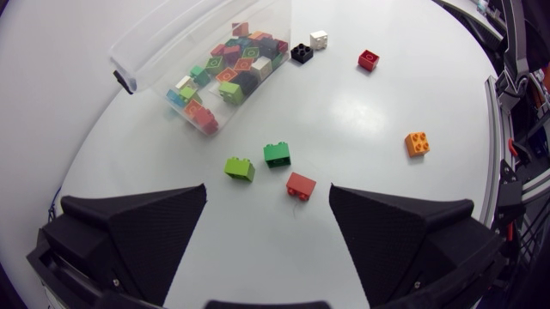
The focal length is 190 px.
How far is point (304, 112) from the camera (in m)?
0.300
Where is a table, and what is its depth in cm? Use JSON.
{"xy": [356, 166], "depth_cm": 24.9}
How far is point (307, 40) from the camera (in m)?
0.377
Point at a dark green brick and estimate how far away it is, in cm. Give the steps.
Position in the image: (277, 154)
Edge pixels: (263, 156), (289, 152)
Apparent span = sqrt((289 - 263)^2 + (156 - 152)^2) = 26 px
Actual span ≈ 3.2 cm
Distance = focal length * actual span / apparent span = 190 * 3.2 / 26 = 23.4 cm
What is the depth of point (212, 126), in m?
0.289
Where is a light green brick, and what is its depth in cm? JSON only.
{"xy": [239, 168], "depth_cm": 24.4}
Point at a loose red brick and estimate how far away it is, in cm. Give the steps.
Position in the image: (300, 185)
Edge pixels: (287, 181), (312, 192)
Apparent span = sqrt((312 - 287)^2 + (192 - 181)^2) = 27 px
Actual span ≈ 3.3 cm
Distance = focal length * actual span / apparent span = 190 * 3.3 / 27 = 23.2 cm
